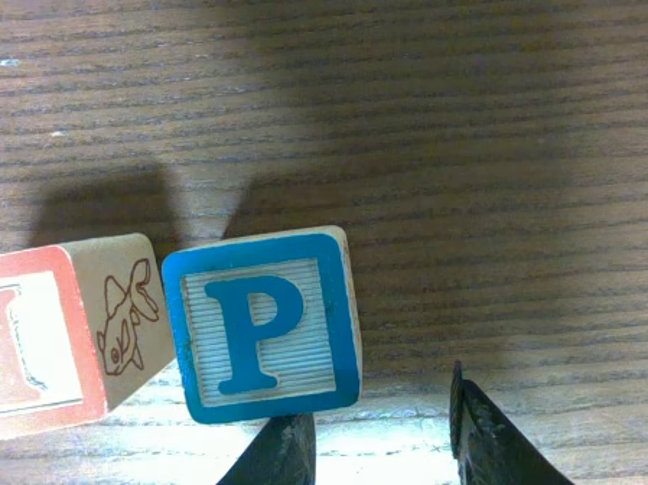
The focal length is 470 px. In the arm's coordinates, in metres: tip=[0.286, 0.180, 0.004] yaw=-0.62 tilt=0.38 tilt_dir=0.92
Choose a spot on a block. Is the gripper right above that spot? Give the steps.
Block: pixel (259, 289)
Spot straight below the gripper: (371, 402)
Offset right in the picture ≈ -0.018 m
Offset up in the picture ≈ 0.030 m
Picture right, in the arm's axes = (cos(yaw), sin(yaw)) = (cos(-0.62), sin(-0.62)) = (0.814, -0.581)
Picture up, in the arm's axes = (-sin(yaw), cos(yaw)) = (0.581, 0.814)
Move = offset right * picture right + offset up * picture up = -0.018 * (0.814, -0.581) + 0.030 * (0.581, 0.814) = (0.003, 0.035) m
Target = tip + move = (0.286, 0.180) + (0.003, 0.035) = (0.289, 0.215) m
Distance to move = sqrt(0.003^2 + 0.035^2) = 0.035 m
Lined up (within 0.02 m)? 0.035 >= 0.02, so no
